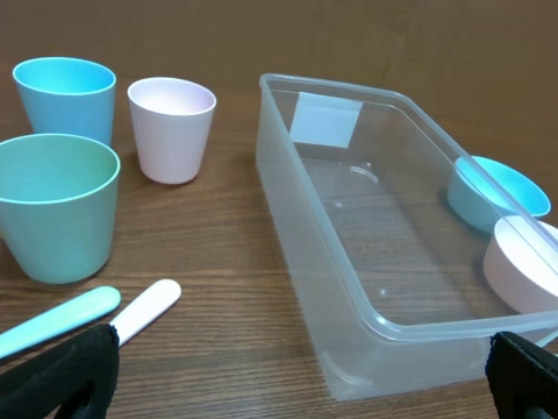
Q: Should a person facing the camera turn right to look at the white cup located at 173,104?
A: yes
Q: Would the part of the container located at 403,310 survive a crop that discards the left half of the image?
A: yes
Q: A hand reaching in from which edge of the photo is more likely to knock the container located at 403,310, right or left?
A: right
